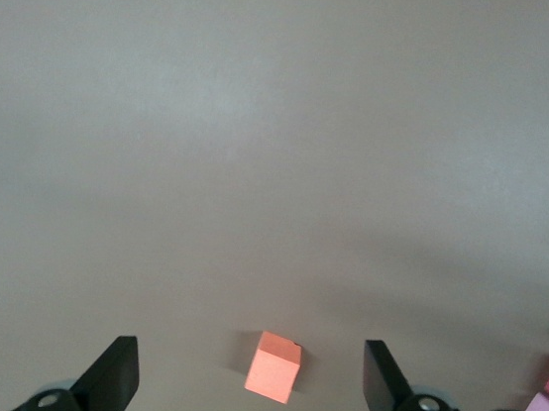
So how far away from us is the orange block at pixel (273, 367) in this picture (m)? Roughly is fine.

Along the camera's viewing axis, the orange block at pixel (273, 367) is 0.51 m out.

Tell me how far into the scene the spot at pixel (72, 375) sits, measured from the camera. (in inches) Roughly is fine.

The distance between the lens and the spot at pixel (72, 375) is 24 in.

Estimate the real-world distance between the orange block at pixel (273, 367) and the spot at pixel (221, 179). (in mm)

Measured point to point, the orange block at pixel (273, 367) and the spot at pixel (221, 179) are 269 mm apart.

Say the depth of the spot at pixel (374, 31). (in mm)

The z-distance from the camera to the spot at pixel (374, 31) is 506 mm.

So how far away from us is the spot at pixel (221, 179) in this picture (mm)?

The distance between the lens and the spot at pixel (221, 179) is 548 mm.

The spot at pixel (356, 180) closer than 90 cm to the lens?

yes

